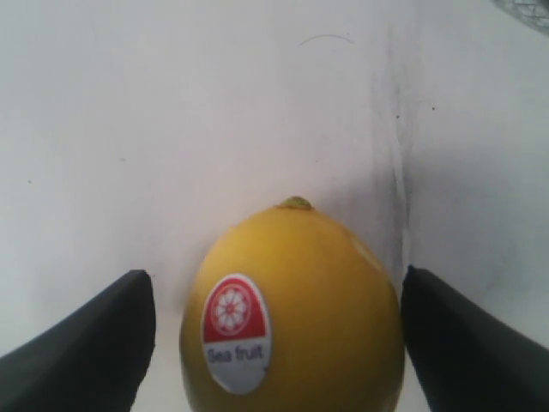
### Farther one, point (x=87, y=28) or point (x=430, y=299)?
point (x=87, y=28)

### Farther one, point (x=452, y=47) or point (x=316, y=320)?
point (x=452, y=47)

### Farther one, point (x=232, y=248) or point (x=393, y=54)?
point (x=393, y=54)

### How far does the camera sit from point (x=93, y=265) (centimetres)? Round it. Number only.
13

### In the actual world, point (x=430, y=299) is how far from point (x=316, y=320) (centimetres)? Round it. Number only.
3

